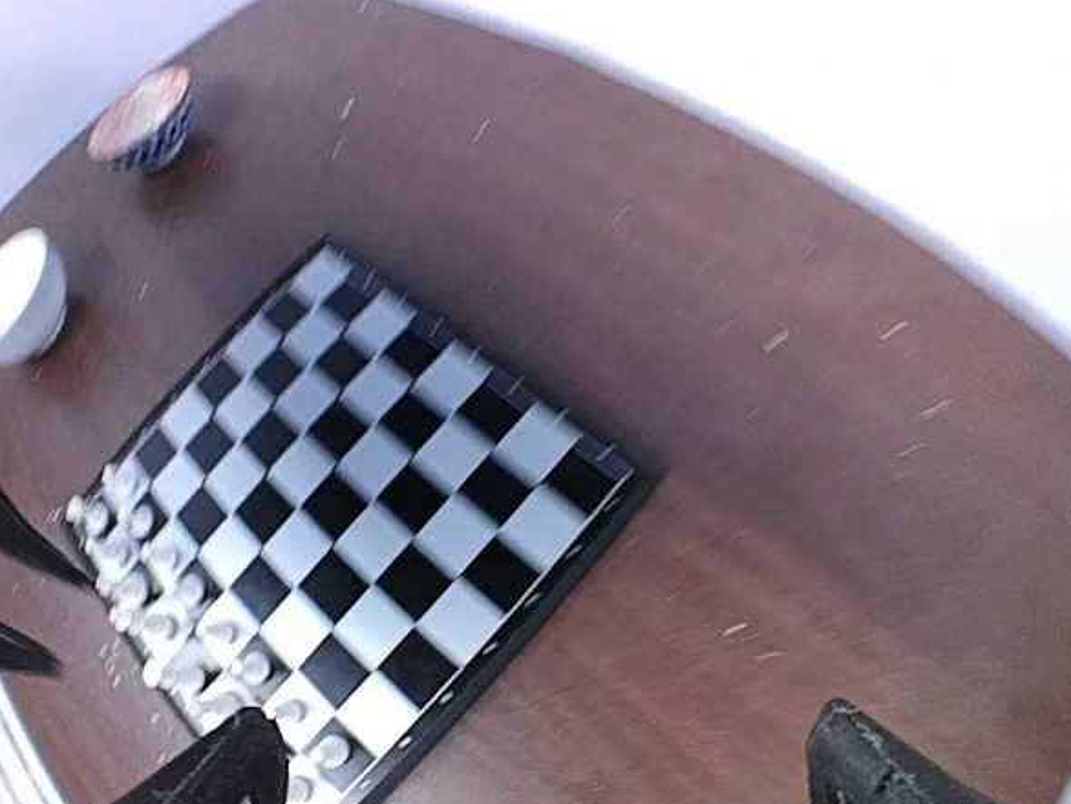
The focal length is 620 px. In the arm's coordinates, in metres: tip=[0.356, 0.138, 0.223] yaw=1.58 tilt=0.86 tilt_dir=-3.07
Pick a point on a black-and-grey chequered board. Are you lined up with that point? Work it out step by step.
Black-and-grey chequered board: at (384, 512)
Going straight down, the gripper lands at: (578, 711)
Error right in the picture ≈ -0.098 m
Error up in the picture ≈ 0.103 m
Picture right, in the arm's axes = (cos(yaw), sin(yaw)) = (cos(1.58), sin(1.58)) = (-0.009, 1.000)
Picture up, in the arm's axes = (-sin(yaw), cos(yaw)) = (-1.000, -0.009)
Move = error right * picture right + error up * picture up = -0.098 * (-0.009, 1.000) + 0.103 * (-1.000, -0.009) = (-0.102, -0.099) m
Target = tip + move = (0.356, 0.138) + (-0.102, -0.099) = (0.254, 0.039) m
Distance to move = sqrt((-0.102)^2 + (-0.099)^2) = 0.142 m
Lined up (within 0.02 m)? 0.142 >= 0.02, so no
